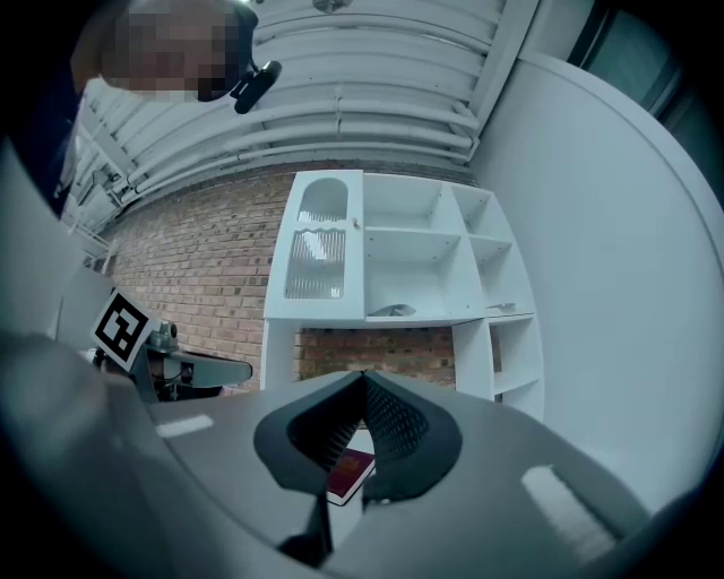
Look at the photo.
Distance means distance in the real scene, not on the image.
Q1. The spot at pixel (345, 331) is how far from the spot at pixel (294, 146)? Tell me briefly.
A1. Looks like 1.357 m.

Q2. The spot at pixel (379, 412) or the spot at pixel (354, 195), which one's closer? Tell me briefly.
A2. The nearer one is the spot at pixel (379, 412).

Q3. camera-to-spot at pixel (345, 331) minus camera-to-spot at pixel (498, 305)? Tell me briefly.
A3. My estimate is 0.253 m.

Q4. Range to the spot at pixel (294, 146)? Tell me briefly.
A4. It's 1.019 m away.

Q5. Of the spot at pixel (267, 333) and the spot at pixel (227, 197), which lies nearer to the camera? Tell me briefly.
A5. the spot at pixel (267, 333)

